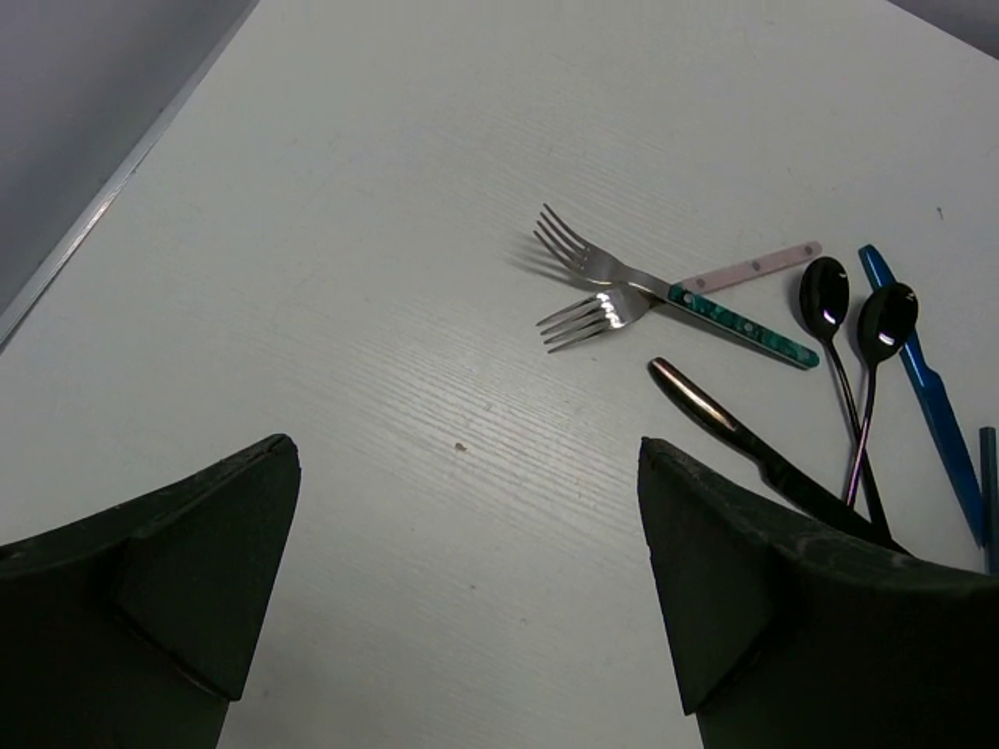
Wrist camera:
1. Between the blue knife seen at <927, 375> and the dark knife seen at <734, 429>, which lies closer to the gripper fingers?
dark knife
